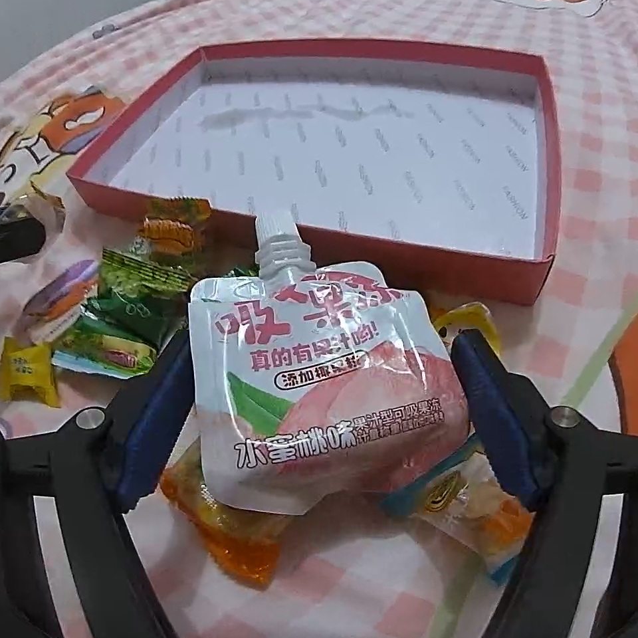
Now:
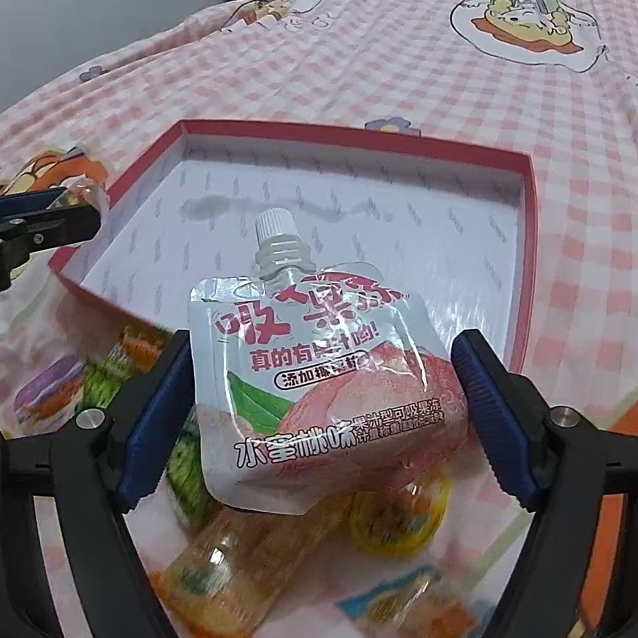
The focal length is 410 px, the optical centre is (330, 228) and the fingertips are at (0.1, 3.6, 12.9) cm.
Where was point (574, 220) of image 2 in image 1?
[590, 122]
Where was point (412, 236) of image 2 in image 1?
[434, 130]
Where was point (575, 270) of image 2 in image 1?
[596, 159]
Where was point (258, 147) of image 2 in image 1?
[277, 67]
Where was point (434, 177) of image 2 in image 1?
[452, 84]
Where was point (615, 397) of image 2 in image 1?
out of view
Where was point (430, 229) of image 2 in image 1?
[451, 124]
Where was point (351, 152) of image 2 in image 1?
[371, 63]
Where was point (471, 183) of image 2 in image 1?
[487, 88]
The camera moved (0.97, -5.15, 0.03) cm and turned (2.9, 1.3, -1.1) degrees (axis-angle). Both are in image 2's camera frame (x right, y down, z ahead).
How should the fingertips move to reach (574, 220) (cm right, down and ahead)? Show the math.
In image 1: (590, 122)
Lens distortion: too large to triangulate
Estimated depth ≈ 23.9 cm
Right of the camera ≈ 16.3 cm
Down from the camera ≈ -0.5 cm
From the fingertips = (right, down, depth) - fingertips = (16.3, -0.5, 23.9) - (0.1, 3.6, 12.9) = (16.2, -4.1, 11.0) cm
Between the fingers? no
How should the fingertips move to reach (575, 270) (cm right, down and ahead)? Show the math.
In image 1: (596, 159)
Lens distortion: too large to triangulate
Estimated depth ≈ 20.9 cm
Right of the camera ≈ 14.4 cm
Down from the camera ≈ 2.4 cm
From the fingertips = (right, down, depth) - fingertips = (14.4, 2.4, 20.9) - (0.1, 3.6, 12.9) = (14.3, -1.2, 8.0) cm
Between the fingers? no
